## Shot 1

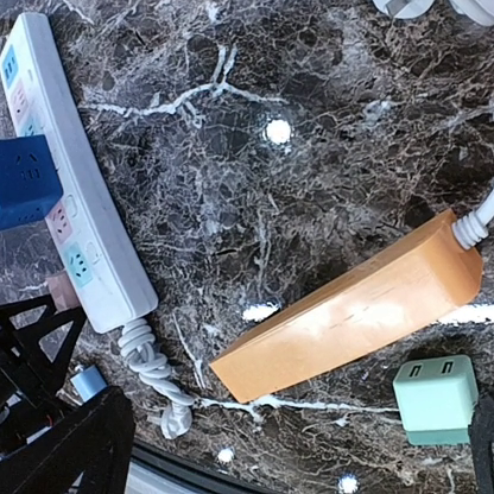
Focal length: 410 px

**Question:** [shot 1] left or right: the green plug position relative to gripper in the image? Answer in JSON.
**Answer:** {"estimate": "right"}

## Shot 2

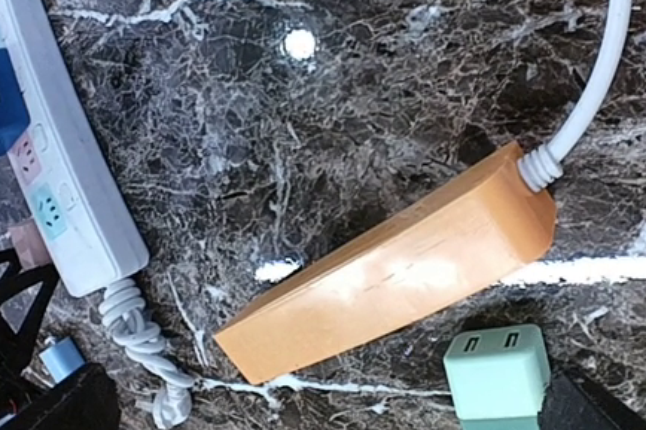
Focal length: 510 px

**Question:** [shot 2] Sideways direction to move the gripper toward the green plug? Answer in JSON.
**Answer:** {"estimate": "right"}

